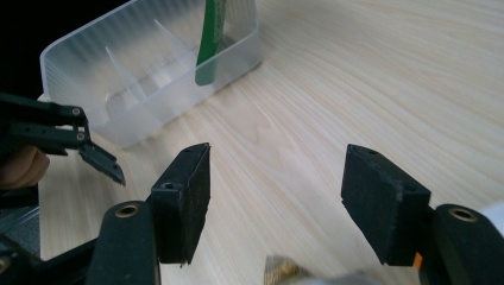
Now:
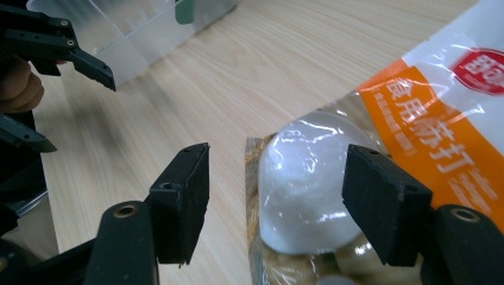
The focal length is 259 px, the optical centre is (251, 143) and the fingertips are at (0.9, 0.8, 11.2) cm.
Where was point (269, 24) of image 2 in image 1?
[297, 93]
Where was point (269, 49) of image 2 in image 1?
[296, 127]
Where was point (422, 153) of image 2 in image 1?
out of view
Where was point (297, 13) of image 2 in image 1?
[328, 83]
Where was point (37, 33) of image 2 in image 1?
[44, 126]
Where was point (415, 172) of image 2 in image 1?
out of view
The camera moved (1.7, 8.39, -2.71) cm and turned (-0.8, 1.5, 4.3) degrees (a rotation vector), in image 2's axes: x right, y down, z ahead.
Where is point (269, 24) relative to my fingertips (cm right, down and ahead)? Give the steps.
Match in image 1: (297, 93)
Lens distortion: small
With the camera's turn undone = (297, 93) rotated by (0.8, -1.5, -4.3) degrees = (286, 86)
Disparity in y = 86 - 24 = 62 px
Pixels from centre = 86 - 143 = -57 px
Depth = (focal length × move down - pixels from centre × move ahead) / disparity = (259 × 8.39 - (-57) × (-2.71)) / 62 = (2173.01 - 154.47) / 62 = 2018.54 / 62 = 32.6 cm
Right of the camera = (x - centre x) × depth / focal length = (269 - 251) × 32.6 / 259 = 2.3 cm
Down from the camera = (y - centre y) × depth / focal length = (24 - 143) × 32.6 / 259 = -15.0 cm
Offset = (right, down, depth) - fingertips = (2.3, -15.0, 32.6) - (0.9, 0.8, 11.2) = (1.4, -15.8, 21.4) cm
Between the fingers? no
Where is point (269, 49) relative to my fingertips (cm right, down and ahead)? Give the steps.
Match in image 1: (296, 127)
Lens distortion: small
With the camera's turn undone = (296, 127) rotated by (0.8, -1.5, -4.3) degrees = (288, 120)
Disparity in y = 120 - 49 = 71 px
Pixels from centre = 120 - 143 = -23 px
Depth = (focal length × move down - pixels from centre × move ahead) / disparity = (259 × 8.39 - (-23) × (-2.71)) / 71 = (2173.01 - 62.33) / 71 = 2110.68 / 71 = 29.7 cm
Right of the camera = (x - centre x) × depth / focal length = (269 - 251) × 29.7 / 259 = 2.1 cm
Down from the camera = (y - centre y) × depth / focal length = (49 - 143) × 29.7 / 259 = -10.8 cm
Offset = (right, down, depth) - fingertips = (2.1, -10.8, 29.7) - (0.9, 0.8, 11.2) = (1.2, -11.6, 18.5) cm
Between the fingers? no
